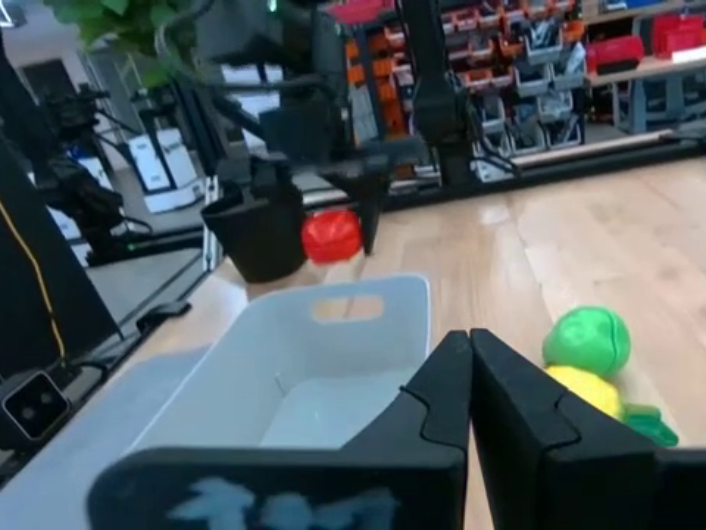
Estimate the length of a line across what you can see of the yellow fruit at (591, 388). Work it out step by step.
Real span: about 4.4 cm
Edges: (557, 365), (621, 408)
Span in pixels = sqrt((621 - 557)^2 + (408 - 365)^2) = 77 px
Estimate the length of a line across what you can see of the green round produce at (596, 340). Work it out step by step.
Real span: about 5.3 cm
Edges: (551, 331), (630, 348)
Span in pixels = sqrt((630 - 551)^2 + (348 - 331)^2) = 81 px
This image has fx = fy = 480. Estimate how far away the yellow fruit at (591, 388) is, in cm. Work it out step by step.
Depth = focal length * real span / span in pixels = 480 * 4.4 / 77 = 27.4 cm
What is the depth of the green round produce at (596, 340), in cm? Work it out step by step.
Depth = focal length * real span / span in pixels = 480 * 5.3 / 81 = 31.4 cm
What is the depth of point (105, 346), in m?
2.493
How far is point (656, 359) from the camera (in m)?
0.343
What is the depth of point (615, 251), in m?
0.500
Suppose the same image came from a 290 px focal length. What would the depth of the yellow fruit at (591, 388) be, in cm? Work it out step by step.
Depth = focal length * real span / span in pixels = 290 * 4.4 / 77 = 16.6 cm
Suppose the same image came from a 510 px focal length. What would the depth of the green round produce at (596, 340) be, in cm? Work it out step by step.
Depth = focal length * real span / span in pixels = 510 * 5.3 / 81 = 33.4 cm
